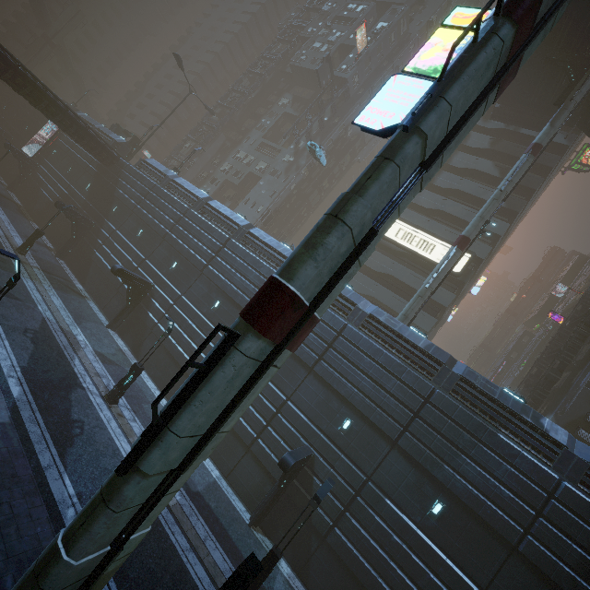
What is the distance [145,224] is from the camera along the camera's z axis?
28.1 metres

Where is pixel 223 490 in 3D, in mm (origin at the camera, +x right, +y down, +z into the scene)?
(-4026, 11040, 16625)

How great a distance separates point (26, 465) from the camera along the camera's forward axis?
10328 mm

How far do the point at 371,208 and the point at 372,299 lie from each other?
25.8 metres

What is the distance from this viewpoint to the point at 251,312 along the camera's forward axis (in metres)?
6.04

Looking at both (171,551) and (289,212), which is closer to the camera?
(171,551)

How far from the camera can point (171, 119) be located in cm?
6194

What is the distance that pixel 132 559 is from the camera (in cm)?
1013

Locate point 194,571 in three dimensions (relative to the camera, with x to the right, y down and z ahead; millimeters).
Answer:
(-3876, 10602, 11328)

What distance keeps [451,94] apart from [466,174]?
1272 inches

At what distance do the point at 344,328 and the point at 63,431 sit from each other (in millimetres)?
14898

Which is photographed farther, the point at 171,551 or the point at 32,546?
the point at 171,551

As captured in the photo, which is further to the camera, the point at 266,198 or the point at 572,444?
the point at 266,198

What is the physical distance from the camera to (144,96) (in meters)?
64.9

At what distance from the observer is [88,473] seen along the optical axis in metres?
11.7

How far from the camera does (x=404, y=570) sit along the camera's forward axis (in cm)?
1365

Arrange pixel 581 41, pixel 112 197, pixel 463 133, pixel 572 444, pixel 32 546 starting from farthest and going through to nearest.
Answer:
pixel 112 197, pixel 581 41, pixel 572 444, pixel 32 546, pixel 463 133

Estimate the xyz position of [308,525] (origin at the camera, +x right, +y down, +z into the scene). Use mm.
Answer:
(705, 12183, 15562)

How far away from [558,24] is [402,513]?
121 ft

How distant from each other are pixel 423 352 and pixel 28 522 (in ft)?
58.7

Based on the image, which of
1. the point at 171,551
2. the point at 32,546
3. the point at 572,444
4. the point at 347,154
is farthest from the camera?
the point at 347,154

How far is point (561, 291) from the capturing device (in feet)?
146

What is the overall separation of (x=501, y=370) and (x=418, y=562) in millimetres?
38922
